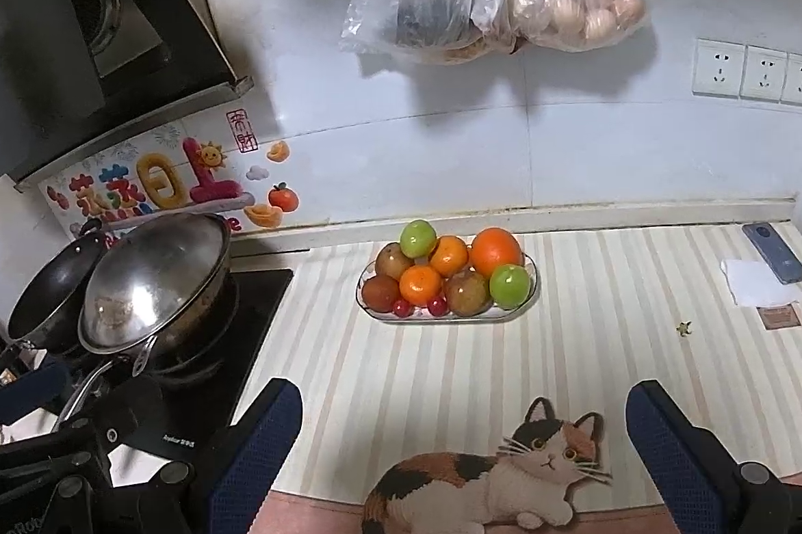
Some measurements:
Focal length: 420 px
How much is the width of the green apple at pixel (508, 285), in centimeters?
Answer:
5.9
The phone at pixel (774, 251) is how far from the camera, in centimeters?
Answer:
60.9
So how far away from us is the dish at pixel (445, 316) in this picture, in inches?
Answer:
23.8
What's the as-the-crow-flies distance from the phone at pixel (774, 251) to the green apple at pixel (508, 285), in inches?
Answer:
19.9
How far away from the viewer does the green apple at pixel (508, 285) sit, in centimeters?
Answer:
56.1
